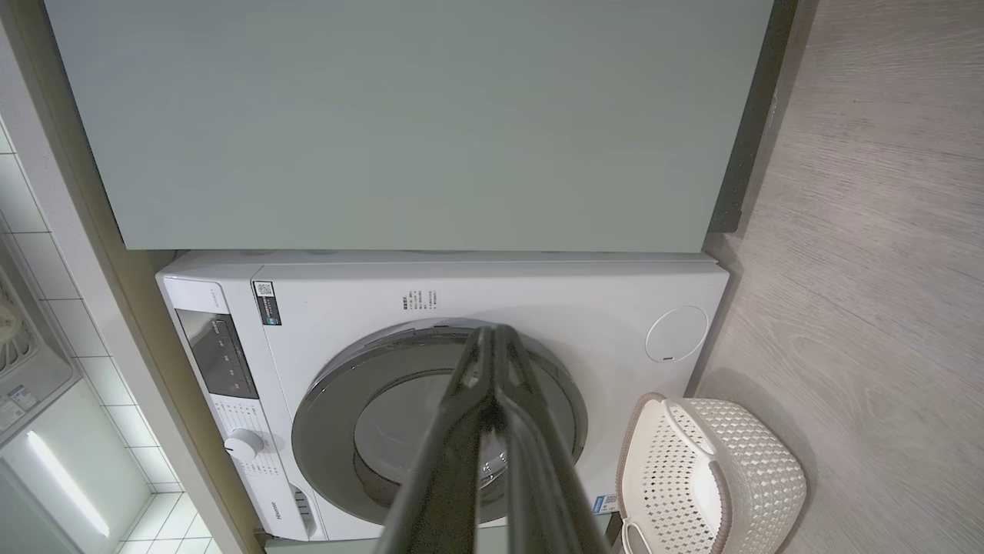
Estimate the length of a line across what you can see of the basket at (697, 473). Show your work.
Physical size ≈ 31.8 cm
Endpoints: (617, 473), (802, 473)
Apparent size = 802 − 617 = 185 px
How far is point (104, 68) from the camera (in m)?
0.385
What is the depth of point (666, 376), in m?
0.708
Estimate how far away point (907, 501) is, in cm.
39.1
